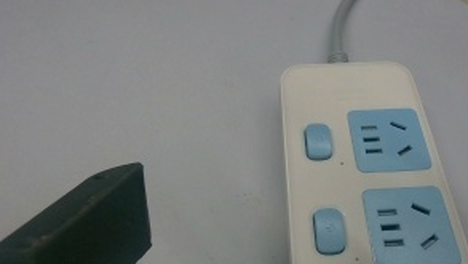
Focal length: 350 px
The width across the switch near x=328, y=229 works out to 1.1 cm.
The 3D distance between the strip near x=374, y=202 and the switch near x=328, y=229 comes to 2.3 cm.
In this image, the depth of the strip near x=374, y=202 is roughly 14.4 cm.
